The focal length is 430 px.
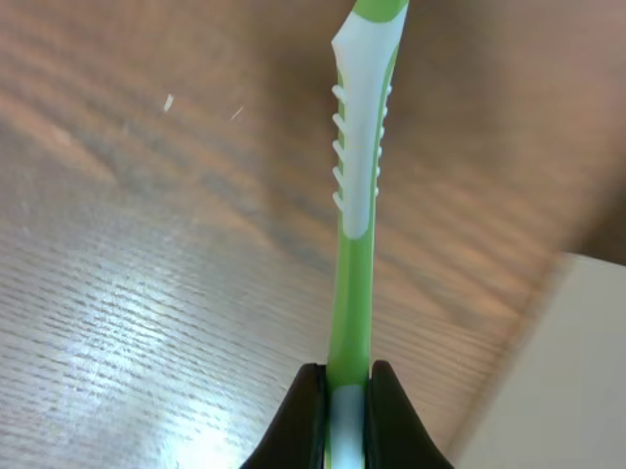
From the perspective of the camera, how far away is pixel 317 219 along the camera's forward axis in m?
0.189

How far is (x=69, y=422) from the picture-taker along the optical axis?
187 millimetres

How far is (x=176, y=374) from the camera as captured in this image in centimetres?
19.0

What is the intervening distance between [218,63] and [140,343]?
123mm

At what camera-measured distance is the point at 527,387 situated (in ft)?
0.636

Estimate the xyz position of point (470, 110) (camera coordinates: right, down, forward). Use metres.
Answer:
(0.073, -0.057, 0.192)

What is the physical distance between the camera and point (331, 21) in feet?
0.582

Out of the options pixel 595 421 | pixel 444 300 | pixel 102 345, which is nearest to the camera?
pixel 595 421

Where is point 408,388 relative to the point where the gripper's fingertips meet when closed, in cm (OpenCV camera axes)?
(4.4, 4.3, 11.3)

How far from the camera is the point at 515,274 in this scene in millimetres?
208

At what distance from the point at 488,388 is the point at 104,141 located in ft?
0.704

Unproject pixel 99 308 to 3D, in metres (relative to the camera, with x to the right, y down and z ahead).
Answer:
(-0.089, 0.031, 0.181)

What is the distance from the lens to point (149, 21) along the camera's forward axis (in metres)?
0.168

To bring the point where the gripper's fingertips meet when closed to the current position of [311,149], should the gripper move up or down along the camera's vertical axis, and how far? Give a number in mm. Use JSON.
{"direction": "up", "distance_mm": 71}

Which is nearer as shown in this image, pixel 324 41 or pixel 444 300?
pixel 324 41

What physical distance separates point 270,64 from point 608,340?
0.181 m

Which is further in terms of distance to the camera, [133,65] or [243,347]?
[243,347]

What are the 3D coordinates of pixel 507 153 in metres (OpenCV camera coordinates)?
(0.093, -0.039, 0.198)

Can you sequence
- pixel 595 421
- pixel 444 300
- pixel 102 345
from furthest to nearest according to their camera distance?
1. pixel 444 300
2. pixel 102 345
3. pixel 595 421

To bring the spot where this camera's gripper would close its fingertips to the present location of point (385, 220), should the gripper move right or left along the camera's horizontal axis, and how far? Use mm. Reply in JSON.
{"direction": "right", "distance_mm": 29}

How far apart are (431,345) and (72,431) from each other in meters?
0.167

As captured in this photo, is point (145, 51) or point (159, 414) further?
point (159, 414)

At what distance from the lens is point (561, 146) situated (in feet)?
0.660

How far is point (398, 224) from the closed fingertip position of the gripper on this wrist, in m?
0.113

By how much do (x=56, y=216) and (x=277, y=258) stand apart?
0.090 meters

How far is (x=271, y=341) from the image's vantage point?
0.638 feet

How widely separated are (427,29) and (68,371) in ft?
0.702
